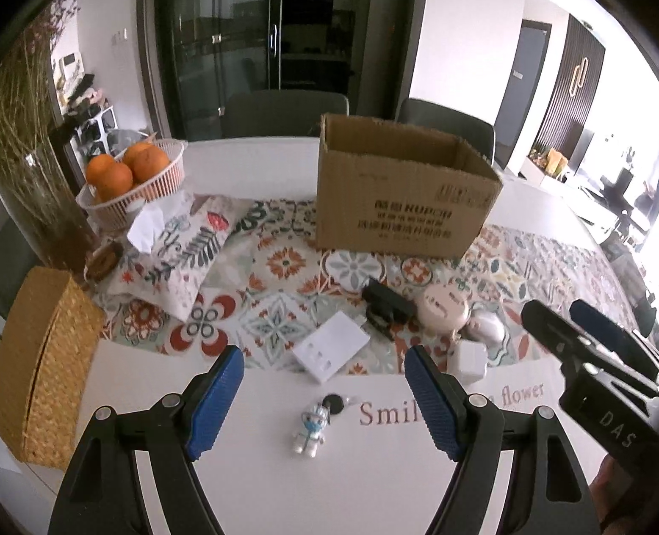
### Between the spot at column 452, row 446 and the spot at column 334, row 301, which is nearer the lens?
the spot at column 452, row 446

### How much distance separates the camera from the spot at column 122, row 376?
22.2 centimetres

### Need depth of the spot at column 391, row 166 from the camera.
25.8 centimetres

### Range to the spot at column 509, row 451?
19.6 centimetres

### So how far away from us is the spot at column 116, row 407 in this picture?
19.6 centimetres

### distance from camera to the spot at column 389, row 343?
28.7 centimetres

### How far is the spot at column 334, row 301 from the spot at column 509, row 451?
30.2 centimetres

